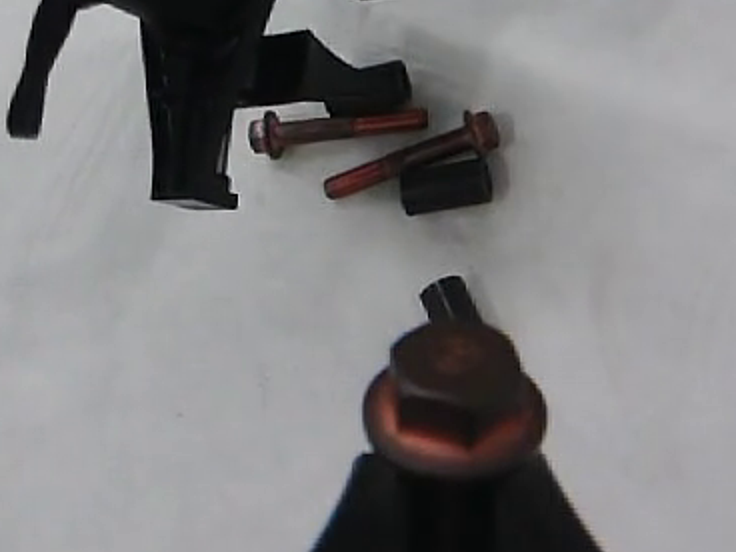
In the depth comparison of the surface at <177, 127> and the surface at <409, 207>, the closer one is the surface at <177, 127>.
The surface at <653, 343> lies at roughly 345 millimetres from the camera.
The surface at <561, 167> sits 368 millimetres from the camera.
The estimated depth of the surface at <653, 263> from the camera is 350 millimetres.
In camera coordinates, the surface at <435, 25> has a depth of 396 millimetres.
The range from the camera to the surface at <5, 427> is 421 millimetres.
